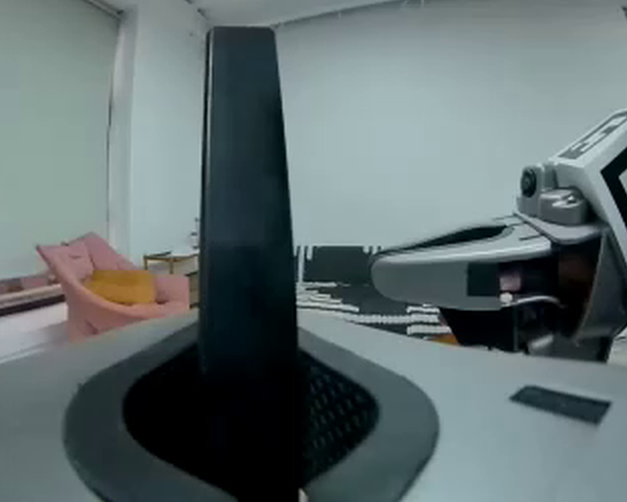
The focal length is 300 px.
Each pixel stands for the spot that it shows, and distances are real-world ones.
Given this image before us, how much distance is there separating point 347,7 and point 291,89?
905 millimetres

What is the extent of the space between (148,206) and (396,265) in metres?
2.177

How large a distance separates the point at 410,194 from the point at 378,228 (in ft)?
1.244

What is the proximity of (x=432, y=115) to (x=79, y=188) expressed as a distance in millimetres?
2714

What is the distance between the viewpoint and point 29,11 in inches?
35.18

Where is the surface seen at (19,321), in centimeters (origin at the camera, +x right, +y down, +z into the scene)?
(-155.3, 51.8, 125.3)

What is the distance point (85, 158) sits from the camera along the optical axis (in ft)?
5.166

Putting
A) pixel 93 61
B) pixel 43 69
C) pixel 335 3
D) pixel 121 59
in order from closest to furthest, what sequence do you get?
pixel 43 69
pixel 93 61
pixel 121 59
pixel 335 3

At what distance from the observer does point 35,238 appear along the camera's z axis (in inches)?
52.24

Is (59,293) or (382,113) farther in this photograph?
(382,113)

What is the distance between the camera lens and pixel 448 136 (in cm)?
234.0

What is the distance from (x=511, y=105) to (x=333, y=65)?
1.545 m

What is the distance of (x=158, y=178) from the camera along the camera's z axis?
2.040 m

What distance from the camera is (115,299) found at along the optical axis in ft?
4.116

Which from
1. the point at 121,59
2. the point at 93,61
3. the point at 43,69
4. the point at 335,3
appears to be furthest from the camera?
the point at 335,3

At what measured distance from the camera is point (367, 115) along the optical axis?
7.923 ft

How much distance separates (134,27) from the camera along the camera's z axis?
5.146 ft

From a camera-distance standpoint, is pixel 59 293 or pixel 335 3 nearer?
pixel 59 293

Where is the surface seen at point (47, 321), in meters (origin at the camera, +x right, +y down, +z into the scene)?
(-1.424, 0.500, 1.352)

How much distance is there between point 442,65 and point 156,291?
271.3cm

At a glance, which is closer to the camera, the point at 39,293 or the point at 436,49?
the point at 39,293

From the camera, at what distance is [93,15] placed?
1341 mm

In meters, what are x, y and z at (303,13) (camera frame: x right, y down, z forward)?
(0.005, -2.064, 2.166)
